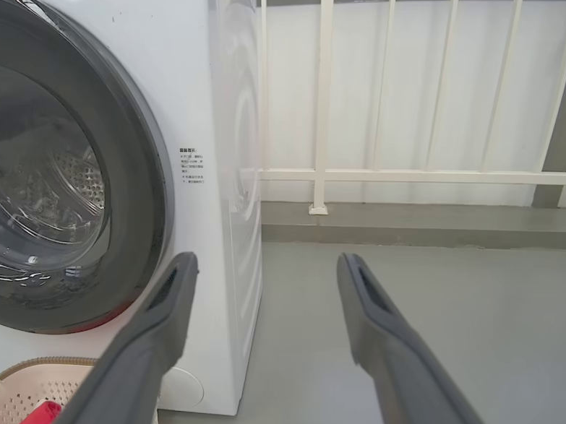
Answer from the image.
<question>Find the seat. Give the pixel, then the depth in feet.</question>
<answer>I don't see any seat in this image.</answer>
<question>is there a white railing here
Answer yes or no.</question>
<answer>Yes</answer>
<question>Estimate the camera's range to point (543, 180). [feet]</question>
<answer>About 4.7 ft</answer>
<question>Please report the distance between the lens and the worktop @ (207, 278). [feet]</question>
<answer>I can't spot any worktop.</answer>
